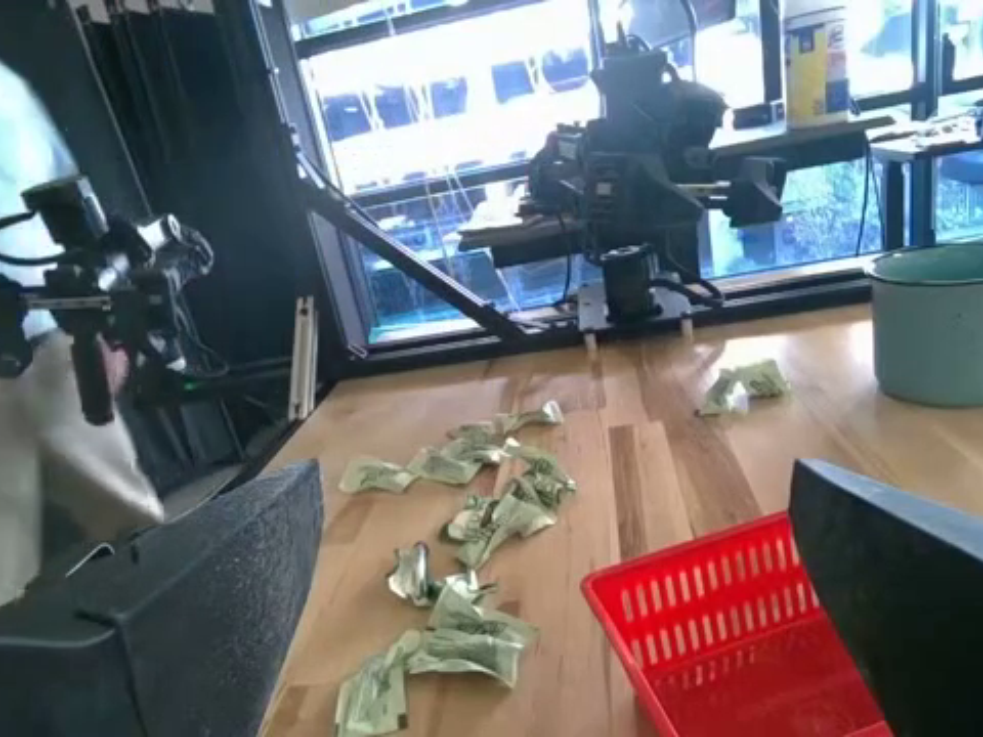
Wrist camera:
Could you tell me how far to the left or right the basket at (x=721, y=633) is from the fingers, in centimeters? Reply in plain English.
To line the gripper up with the basket at (x=721, y=633), it needs to move 9.0 centimeters right.
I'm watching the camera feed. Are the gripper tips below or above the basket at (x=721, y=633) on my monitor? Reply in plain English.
In the camera image, the gripper tips are above the basket at (x=721, y=633).
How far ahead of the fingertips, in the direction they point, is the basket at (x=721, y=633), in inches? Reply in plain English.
Along the gripper's pointing direction, the basket at (x=721, y=633) lies ahead of the fingertips by 6.0 inches.
